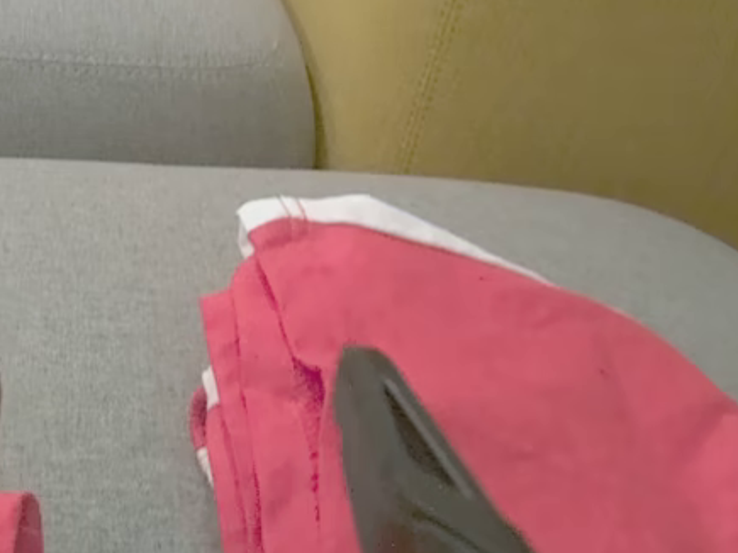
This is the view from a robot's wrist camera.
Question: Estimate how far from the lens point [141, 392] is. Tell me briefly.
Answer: Maybe 23.1 centimeters.

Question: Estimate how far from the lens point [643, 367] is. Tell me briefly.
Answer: Maybe 25.9 centimeters.

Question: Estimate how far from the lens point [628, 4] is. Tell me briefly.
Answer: Maybe 49.5 centimeters.

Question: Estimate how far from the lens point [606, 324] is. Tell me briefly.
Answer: Maybe 26.4 centimeters.

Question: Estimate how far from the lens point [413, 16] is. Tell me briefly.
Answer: Maybe 51.1 centimeters.

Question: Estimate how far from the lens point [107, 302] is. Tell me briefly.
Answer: Maybe 25.9 centimeters.

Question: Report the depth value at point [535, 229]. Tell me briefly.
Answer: It's roughly 39.7 centimeters from the lens.

